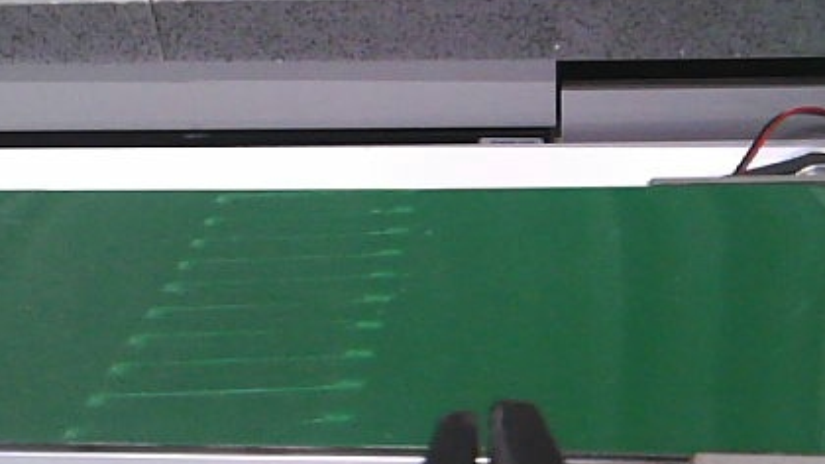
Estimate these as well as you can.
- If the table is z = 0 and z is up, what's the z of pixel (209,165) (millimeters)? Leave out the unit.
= 0
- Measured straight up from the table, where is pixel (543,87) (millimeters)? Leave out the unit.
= 31
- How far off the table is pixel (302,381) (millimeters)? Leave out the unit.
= 68
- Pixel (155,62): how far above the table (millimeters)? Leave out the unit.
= 58
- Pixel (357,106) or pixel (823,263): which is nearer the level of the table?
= pixel (357,106)
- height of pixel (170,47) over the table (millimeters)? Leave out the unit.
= 66
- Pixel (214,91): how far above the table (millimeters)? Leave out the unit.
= 31
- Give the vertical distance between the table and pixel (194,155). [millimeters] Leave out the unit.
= 0
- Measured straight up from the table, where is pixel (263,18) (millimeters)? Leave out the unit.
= 82
